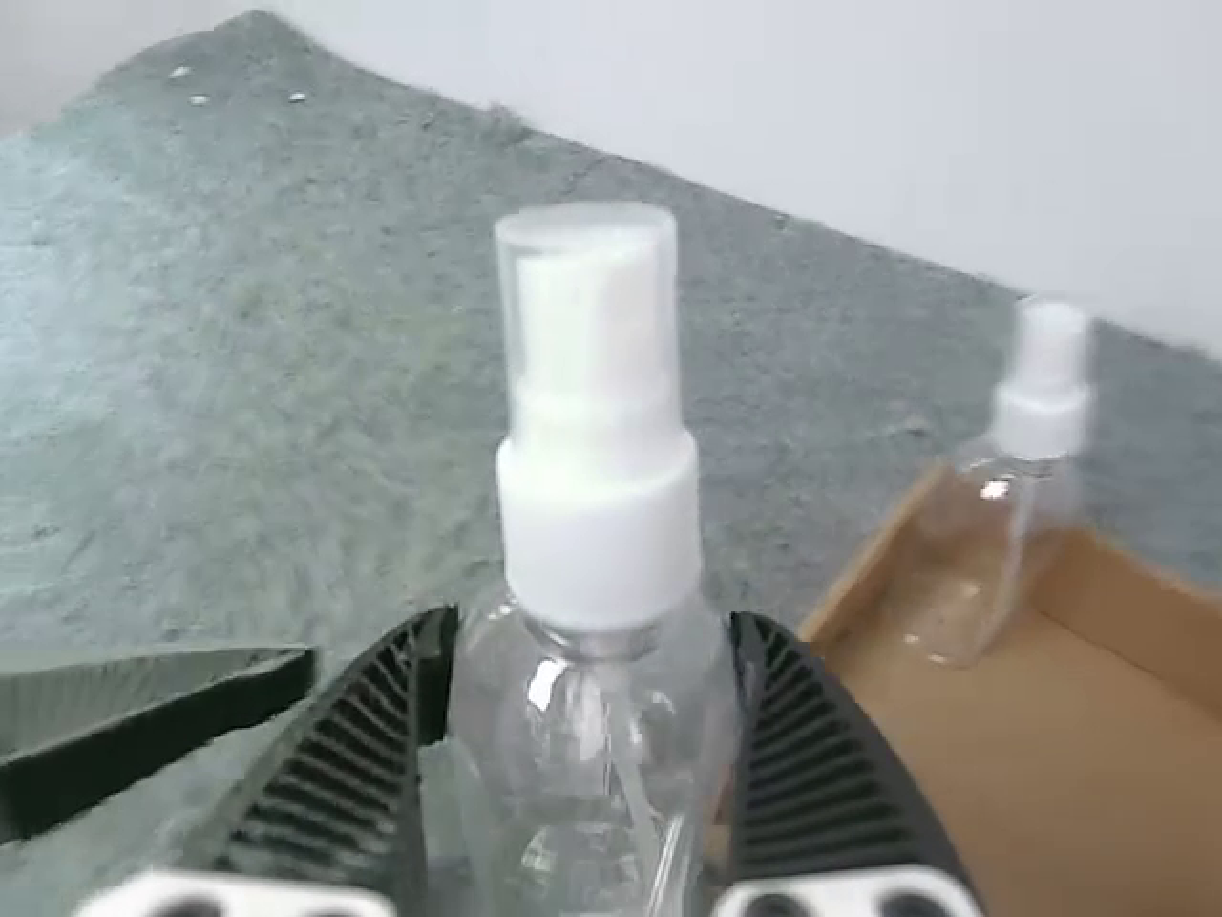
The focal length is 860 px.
### How wide is the bottle at column 995, row 516 from the gripper's point of view (inches)? Answer in JSON.
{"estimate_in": 1.9}

### Work out how far the bottle at column 995, row 516 is from the cardboard box at column 1062, row 755. In inches, please. Answer in JSON.
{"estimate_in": 4.1}

### What is the depth value of the cardboard box at column 1062, row 755 (inches)? Answer in JSON.
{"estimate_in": 13.5}

